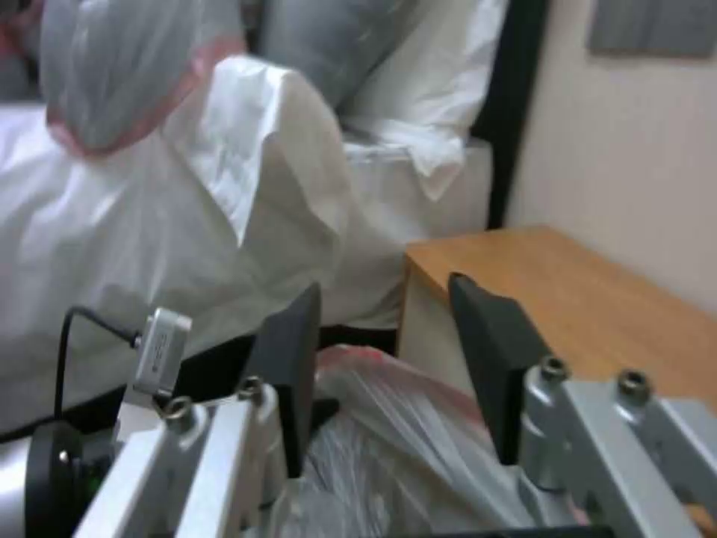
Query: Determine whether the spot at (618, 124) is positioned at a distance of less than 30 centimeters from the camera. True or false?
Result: False.
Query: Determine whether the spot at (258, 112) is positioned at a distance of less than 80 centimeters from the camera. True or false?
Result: True.
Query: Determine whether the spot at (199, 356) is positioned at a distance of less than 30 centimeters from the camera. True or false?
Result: False.
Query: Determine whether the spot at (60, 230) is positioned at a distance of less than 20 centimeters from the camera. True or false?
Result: False.
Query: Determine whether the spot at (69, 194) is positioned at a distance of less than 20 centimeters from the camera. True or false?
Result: False.
